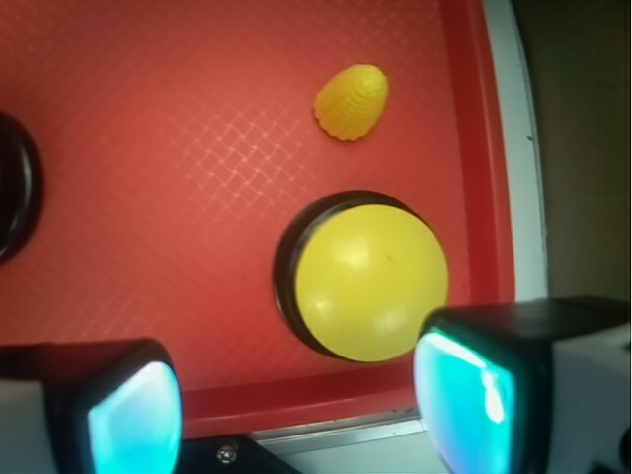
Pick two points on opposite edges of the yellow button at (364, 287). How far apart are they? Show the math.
Physical size ≈ 7.0 cm
Edge pixels: (323, 346), (415, 216)
Size in pixels = √((415 − 323)² + (346 − 216)²) = 159 px
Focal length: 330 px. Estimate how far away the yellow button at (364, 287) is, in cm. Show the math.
Distance from the camera = focal length × physical size ÷ size in pixels = 330 × 7.0 ÷ 159 = 14.5 cm
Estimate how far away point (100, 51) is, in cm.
15.4
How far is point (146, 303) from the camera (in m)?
0.16
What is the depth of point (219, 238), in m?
0.17
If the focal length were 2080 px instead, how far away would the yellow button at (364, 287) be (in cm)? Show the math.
Distance from the camera = focal length × physical size ÷ size in pixels = 2080 × 7.0 ÷ 159 = 91.6 cm
